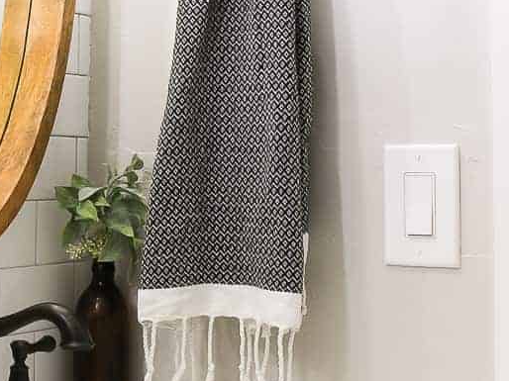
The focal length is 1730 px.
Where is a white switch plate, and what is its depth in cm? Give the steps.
Position in the image: (442, 206)
Edge pixels: (420, 142), (424, 266)
Apparent size = √((424 − 420)² + (266 − 142)²) = 124 px
Real size ≈ 11.8 cm
Depth = focal length × real size / apparent size = 1730 × 11.8 / 124 = 164.6 cm
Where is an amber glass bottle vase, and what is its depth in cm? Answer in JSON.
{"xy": [107, 339], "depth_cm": 178.1}
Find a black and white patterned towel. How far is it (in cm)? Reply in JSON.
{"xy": [235, 147], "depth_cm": 172.9}
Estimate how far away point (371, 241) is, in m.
1.693
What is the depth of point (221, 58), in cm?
175.6
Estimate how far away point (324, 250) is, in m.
1.721
